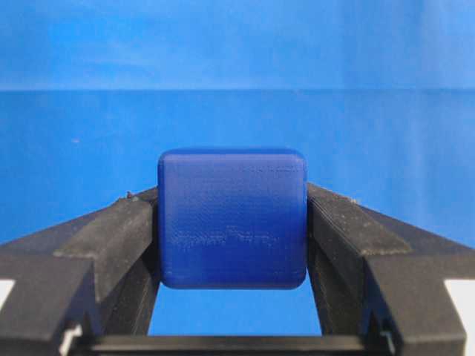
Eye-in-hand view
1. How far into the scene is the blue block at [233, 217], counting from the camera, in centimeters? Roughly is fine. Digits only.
12
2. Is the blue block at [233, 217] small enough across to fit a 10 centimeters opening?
Yes.
